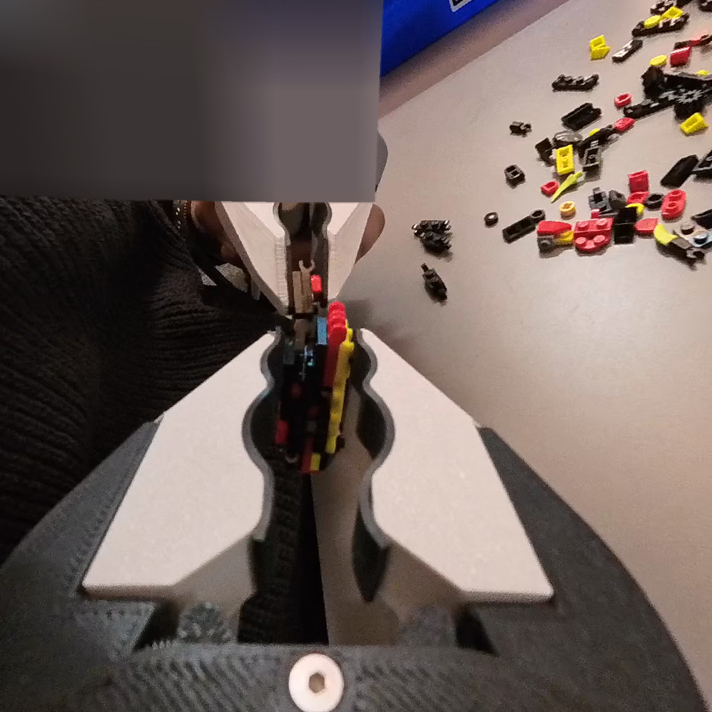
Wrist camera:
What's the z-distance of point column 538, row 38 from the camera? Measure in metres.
0.380 metres.
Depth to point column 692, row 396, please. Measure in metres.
0.177 metres.
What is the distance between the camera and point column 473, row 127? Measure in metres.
0.352 metres.
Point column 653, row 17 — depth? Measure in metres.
0.312 metres.
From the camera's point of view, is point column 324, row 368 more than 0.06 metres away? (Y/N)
Y.
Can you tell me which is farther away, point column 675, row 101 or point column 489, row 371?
Point column 675, row 101.
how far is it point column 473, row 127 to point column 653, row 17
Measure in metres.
0.117 metres.
